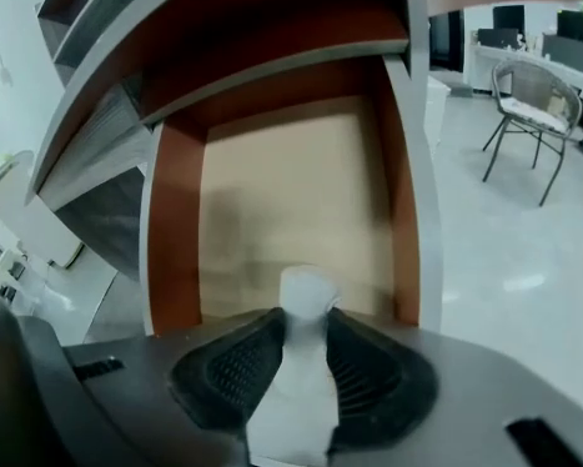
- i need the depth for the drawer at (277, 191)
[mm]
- I'd say 148 mm.
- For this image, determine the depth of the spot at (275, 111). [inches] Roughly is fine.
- Roughly 6 in from the viewpoint.
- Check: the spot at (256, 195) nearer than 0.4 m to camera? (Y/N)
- Y.
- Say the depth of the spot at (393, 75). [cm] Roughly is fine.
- The camera is 8 cm from the spot at (393, 75).
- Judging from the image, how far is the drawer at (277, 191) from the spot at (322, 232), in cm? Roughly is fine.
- About 5 cm, straight-line.
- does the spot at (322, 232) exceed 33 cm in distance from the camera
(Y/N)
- N.
